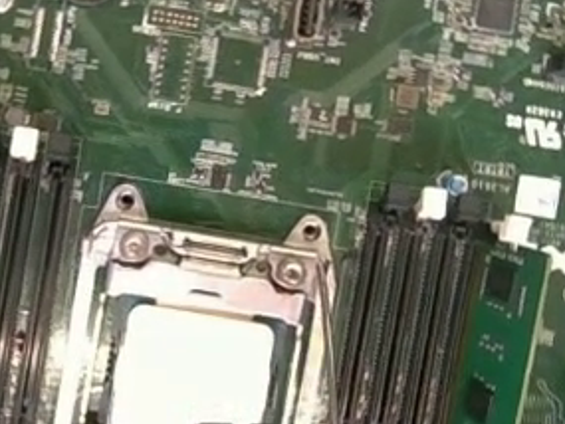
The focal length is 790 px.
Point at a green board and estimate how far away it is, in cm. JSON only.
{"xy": [183, 88], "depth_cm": 23.3}
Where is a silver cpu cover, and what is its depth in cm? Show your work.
Pixel: (195, 325)
Opposite edges: (68, 342), (322, 381)
Size in the image = sqrt((322 - 68)**2 + (381 - 342)**2) = 257 px
Physical size ~ 7.6 cm
Distance from the camera = focal length * physical size / size in the image = 790 * 7.6 / 257 = 23.4 cm
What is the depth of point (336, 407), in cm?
23.4
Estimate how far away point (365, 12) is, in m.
0.233
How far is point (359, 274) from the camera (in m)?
0.233
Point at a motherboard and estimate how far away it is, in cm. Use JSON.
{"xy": [258, 165], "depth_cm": 23.4}
